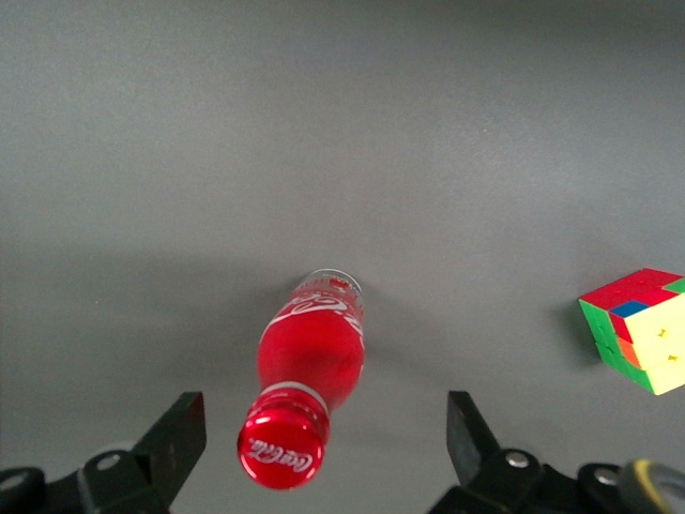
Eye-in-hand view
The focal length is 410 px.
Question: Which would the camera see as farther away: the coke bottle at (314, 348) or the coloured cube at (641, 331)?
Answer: The coloured cube is farther.

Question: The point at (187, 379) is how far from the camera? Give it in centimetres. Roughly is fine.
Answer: The camera is 32 cm from the point at (187, 379).

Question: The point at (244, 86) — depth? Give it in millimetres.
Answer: It's roughly 289 mm from the lens.

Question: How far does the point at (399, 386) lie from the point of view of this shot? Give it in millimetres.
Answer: That's 318 mm.

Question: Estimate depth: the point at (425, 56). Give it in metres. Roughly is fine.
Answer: Roughly 0.29 m.

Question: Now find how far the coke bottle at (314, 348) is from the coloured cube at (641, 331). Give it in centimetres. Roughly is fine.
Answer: It's about 22 cm.

